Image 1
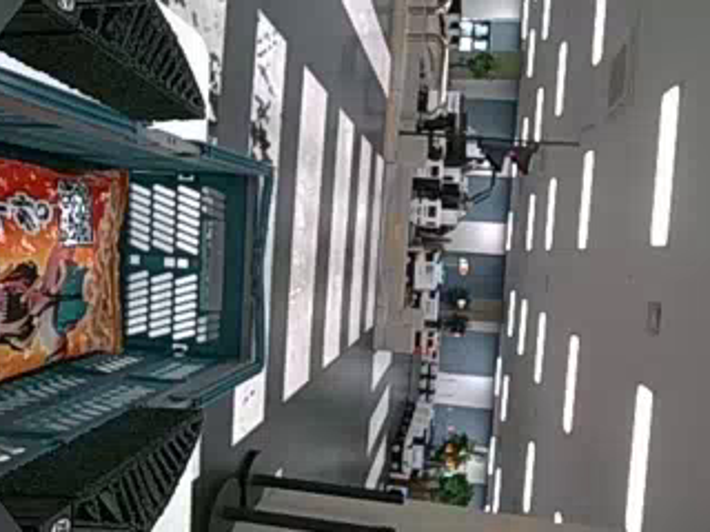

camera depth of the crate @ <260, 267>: 0.47 metres
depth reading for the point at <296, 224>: 3.25 metres
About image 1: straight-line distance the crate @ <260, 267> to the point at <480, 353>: 15.38 metres
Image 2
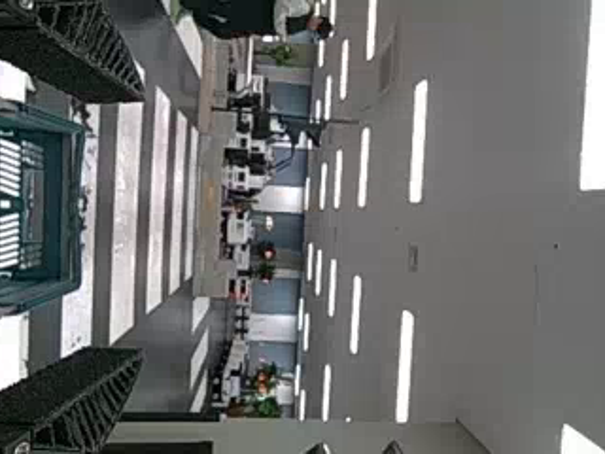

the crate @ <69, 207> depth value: 0.49 metres
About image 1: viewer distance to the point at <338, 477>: 5.17 metres
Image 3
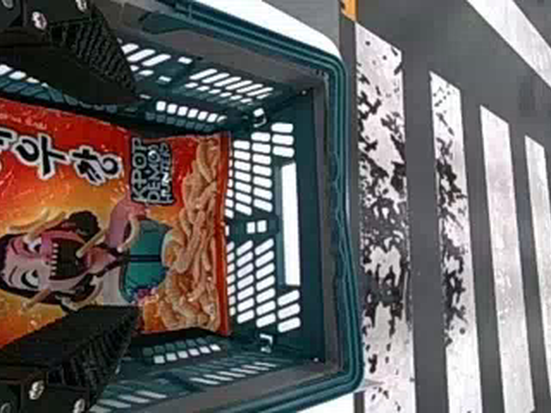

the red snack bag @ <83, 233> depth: 0.24 metres
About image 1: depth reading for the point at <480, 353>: 15.03 metres
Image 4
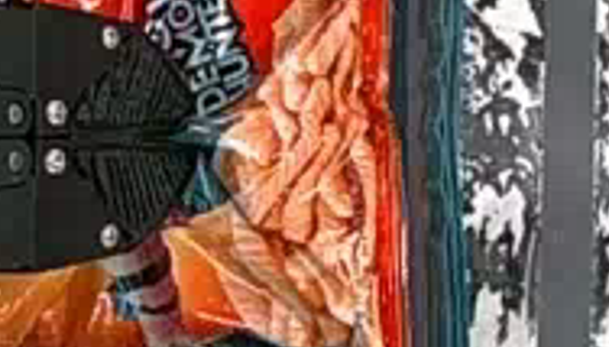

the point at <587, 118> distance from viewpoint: 2.15 metres
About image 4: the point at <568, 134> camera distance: 2.08 metres
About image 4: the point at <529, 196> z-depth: 1.93 metres
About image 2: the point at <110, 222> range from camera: 2.96 metres
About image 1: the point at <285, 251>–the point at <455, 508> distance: 1.91 metres
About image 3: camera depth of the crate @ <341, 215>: 0.23 metres
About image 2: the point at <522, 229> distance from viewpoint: 2.52 metres
